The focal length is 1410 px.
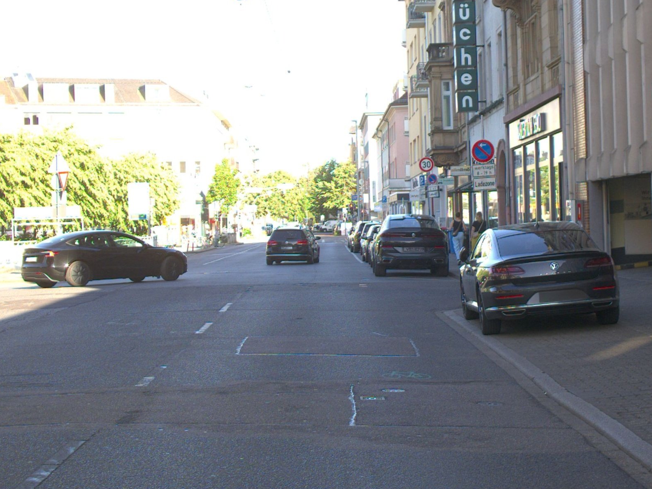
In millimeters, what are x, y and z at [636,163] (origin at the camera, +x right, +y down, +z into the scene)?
(6271, -1625, 28411)

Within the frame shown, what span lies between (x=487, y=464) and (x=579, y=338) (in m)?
8.79

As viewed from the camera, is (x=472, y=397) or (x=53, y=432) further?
(x=472, y=397)

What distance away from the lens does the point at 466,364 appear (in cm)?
1554

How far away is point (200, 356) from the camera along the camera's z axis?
16.1 m

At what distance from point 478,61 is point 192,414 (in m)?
40.8

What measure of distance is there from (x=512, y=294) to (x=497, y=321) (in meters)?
0.67

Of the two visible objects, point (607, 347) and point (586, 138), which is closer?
point (607, 347)

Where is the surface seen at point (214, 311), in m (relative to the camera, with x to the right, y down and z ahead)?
(-1.90, 1.14, 24.05)

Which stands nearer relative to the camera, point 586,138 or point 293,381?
point 293,381

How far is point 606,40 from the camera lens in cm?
3115

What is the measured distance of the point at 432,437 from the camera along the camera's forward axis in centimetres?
1033

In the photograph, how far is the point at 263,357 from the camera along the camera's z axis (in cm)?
1607

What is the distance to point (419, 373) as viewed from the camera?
48.5 ft

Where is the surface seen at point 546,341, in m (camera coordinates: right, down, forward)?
(2.77, 1.22, 17.69)

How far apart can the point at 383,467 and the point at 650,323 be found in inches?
401

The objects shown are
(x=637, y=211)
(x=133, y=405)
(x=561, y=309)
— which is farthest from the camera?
(x=637, y=211)

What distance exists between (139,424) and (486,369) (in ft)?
17.0

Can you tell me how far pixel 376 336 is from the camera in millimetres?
18936

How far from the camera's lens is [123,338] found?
19.0m

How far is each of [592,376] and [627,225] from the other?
19.8 meters

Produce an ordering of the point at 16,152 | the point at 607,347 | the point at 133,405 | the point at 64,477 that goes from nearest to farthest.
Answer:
1. the point at 64,477
2. the point at 133,405
3. the point at 607,347
4. the point at 16,152

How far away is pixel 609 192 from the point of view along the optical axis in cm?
3258
